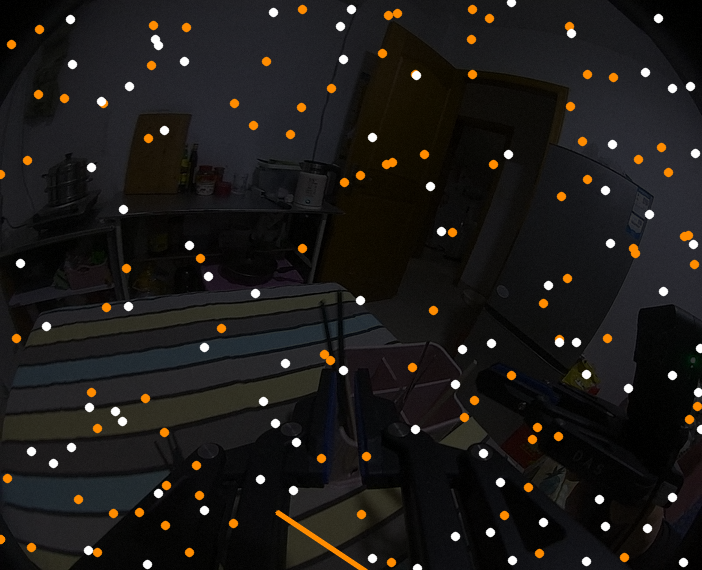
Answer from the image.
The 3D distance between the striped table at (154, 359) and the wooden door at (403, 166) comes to 168 centimetres.
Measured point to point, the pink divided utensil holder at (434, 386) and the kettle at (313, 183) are 115 centimetres apart.
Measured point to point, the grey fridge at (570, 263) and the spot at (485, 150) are 280 centimetres apart.
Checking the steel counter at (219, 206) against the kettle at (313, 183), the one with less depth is the steel counter.
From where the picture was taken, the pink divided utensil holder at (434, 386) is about 29 centimetres away.
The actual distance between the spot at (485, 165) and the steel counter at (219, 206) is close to 333 centimetres.
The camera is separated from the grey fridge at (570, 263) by 73 centimetres.
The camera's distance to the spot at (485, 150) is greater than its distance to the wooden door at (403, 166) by 113 centimetres.
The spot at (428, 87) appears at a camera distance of 123 centimetres.
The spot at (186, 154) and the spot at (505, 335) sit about 177 centimetres from each other.
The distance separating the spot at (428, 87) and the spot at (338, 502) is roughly 196 centimetres.
